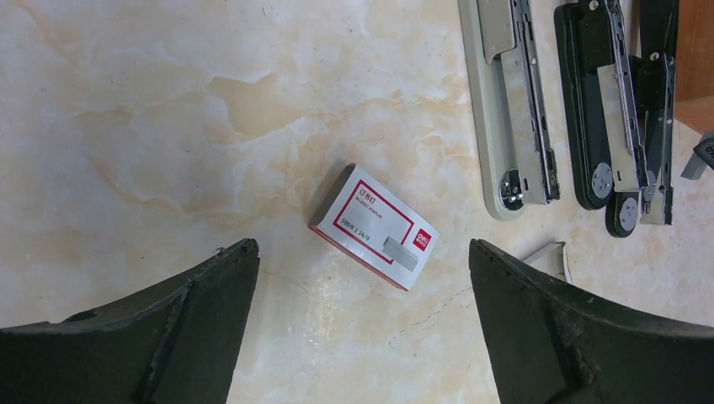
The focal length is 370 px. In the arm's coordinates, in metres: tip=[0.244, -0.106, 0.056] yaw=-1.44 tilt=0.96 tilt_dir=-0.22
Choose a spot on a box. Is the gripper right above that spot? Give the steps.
Box: at (363, 220)
Going straight down, the gripper lands at: (333, 241)
Gap right in the image ≈ 0.016 m
Gap up in the image ≈ 0.010 m
Image right, in the arm's axes = (cos(yaw), sin(yaw)) = (cos(-1.44), sin(-1.44)) = (0.130, -0.991)
Image up, in the arm's axes = (-sin(yaw), cos(yaw)) = (0.991, 0.130)
Move = gap right × image right + gap up × image up = 0.016 × (0.130, -0.991) + 0.010 × (0.991, 0.130) = (0.012, -0.015) m
Target = tip + move = (0.244, -0.106) + (0.012, -0.015) = (0.256, -0.121) m
Length of the move = √(0.012² + (-0.015)²) = 0.019 m
Lined up (within 0.02 m)? 0.019 < 0.02, so yes
